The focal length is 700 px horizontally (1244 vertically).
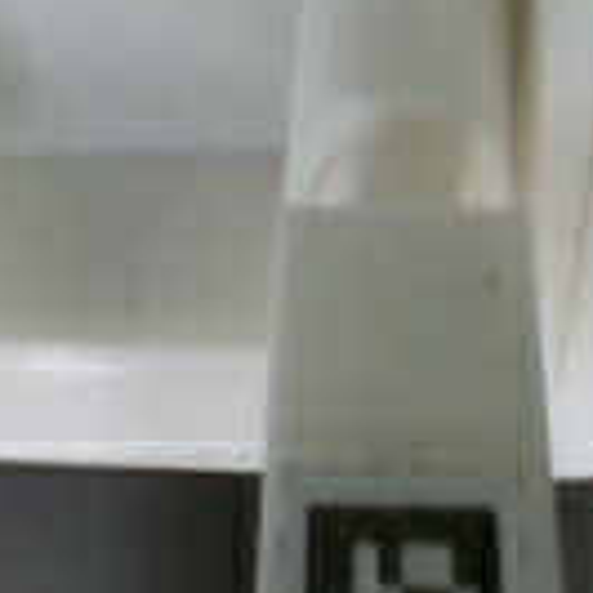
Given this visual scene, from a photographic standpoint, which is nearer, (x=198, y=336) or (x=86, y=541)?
(x=198, y=336)

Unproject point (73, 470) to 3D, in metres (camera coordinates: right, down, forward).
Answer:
(-0.068, 0.030, 0.219)

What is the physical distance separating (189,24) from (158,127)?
1.8 cm

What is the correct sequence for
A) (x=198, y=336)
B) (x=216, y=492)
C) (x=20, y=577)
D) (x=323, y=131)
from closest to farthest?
(x=323, y=131) → (x=198, y=336) → (x=216, y=492) → (x=20, y=577)

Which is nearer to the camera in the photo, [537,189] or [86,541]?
[537,189]

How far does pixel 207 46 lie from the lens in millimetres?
130

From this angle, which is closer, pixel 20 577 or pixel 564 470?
pixel 564 470

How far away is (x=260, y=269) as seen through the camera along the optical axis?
132 mm

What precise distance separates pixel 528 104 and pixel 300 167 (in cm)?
3.3

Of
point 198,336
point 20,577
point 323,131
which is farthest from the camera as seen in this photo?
point 20,577

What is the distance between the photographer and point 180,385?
135 millimetres

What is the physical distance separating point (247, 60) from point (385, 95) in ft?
0.14

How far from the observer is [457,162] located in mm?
94

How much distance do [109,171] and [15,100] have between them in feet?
0.06

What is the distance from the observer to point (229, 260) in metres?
0.13

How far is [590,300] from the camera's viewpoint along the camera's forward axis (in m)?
0.11

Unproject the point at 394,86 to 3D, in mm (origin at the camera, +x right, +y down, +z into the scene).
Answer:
(13, -15, 93)

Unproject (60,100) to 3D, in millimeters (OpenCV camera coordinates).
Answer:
(-45, -21, 142)

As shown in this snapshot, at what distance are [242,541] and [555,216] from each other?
0.15 m

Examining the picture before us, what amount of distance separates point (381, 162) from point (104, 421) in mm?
76

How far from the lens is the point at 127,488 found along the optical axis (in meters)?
0.22

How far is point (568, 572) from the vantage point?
0.21 m

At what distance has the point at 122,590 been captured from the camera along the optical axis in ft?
0.86
